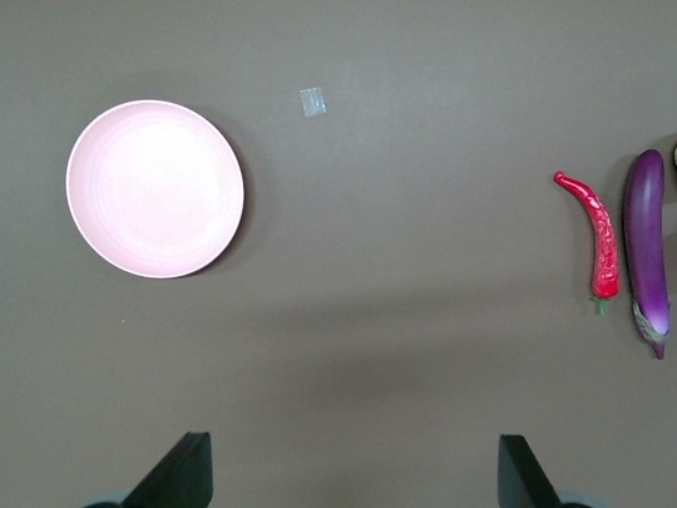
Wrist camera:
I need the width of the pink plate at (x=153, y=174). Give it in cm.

19.9 cm.

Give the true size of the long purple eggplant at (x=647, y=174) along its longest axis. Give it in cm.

22.4 cm.

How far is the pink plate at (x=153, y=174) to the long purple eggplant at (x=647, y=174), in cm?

56.1 cm.

